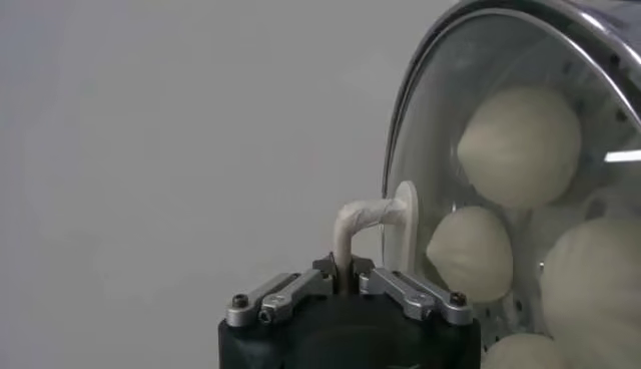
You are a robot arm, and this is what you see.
<question>How much is the distance from the spot at pixel <394, 73> to the spot at pixel <530, 129>?
(a) 11.8 inches
(b) 39.6 inches
(c) 21.6 inches</question>
<answer>a</answer>
<question>Tell me the distance from the viewpoint to the spot at pixel <530, 129>.
(a) 4.3 inches
(b) 8.1 inches
(c) 15.2 inches</question>
<answer>b</answer>
<question>What's the camera's distance to the spot at pixel <73, 157>?
(a) 37.5 inches
(b) 17.5 inches
(c) 80.5 inches</question>
<answer>b</answer>
<question>Could you check if the spot at pixel <394, 73> is closer to the camera than 8 inches?
(a) Yes
(b) No</question>
<answer>b</answer>
